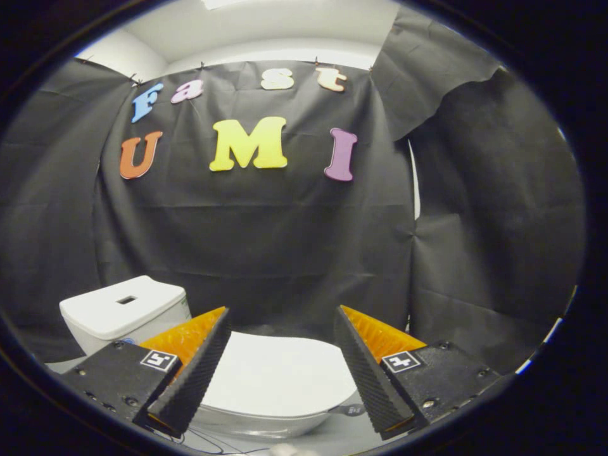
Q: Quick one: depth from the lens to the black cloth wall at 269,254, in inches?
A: 40.1 inches
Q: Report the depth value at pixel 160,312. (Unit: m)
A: 0.373 metres
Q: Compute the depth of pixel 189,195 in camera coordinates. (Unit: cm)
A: 95.0 centimetres
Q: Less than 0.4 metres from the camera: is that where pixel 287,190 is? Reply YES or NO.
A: NO
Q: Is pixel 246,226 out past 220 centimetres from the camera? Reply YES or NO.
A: NO
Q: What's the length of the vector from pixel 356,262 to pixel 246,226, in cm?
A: 61.4 centimetres
